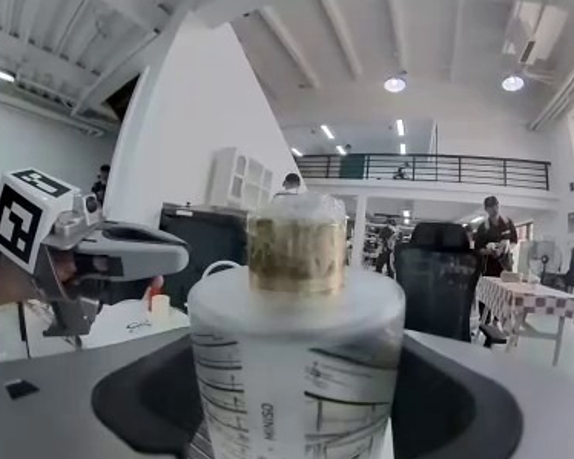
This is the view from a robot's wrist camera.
With the bottle at x=295, y=395 as zero, what's the depth of point x=232, y=122, in cm? A rough figure will do.
Point x=232, y=122 is farther from the camera than the bottle at x=295, y=395 by 285 centimeters.
distance camera point x=161, y=43
Measure in cm. A rough figure will do.
Point x=161, y=43 is at a depth of 123 centimeters.
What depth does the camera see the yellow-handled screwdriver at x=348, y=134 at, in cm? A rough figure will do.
I can't find the yellow-handled screwdriver in this picture.
